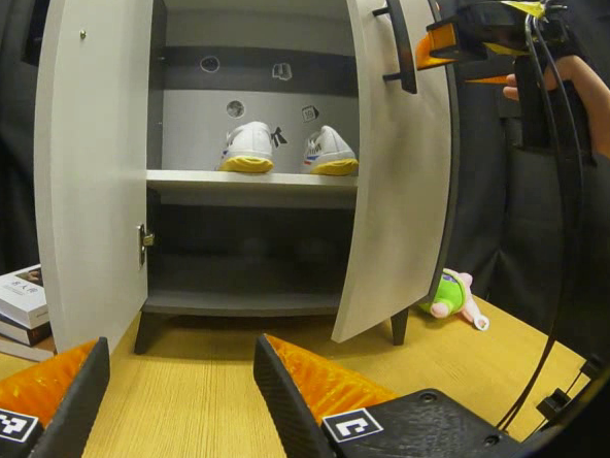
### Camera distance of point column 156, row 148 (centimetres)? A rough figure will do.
It's about 53 cm away.

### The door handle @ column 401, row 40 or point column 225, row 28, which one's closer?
The door handle @ column 401, row 40 is closer to the camera.

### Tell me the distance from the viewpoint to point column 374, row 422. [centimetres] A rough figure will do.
Point column 374, row 422 sits about 8 cm away.

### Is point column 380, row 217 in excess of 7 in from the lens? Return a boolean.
True

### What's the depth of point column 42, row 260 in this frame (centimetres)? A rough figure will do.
Depth: 16 cm.

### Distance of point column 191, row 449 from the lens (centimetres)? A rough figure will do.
About 28 cm from the camera.

